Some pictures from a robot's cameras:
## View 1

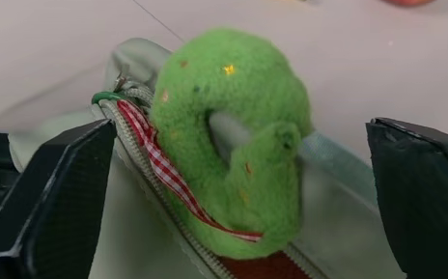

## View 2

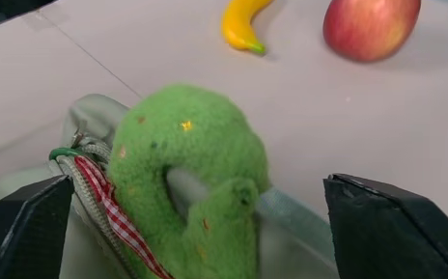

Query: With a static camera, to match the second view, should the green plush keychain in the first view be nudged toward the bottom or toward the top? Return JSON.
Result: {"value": "toward the bottom"}
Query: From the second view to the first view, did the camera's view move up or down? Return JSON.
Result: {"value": "down"}
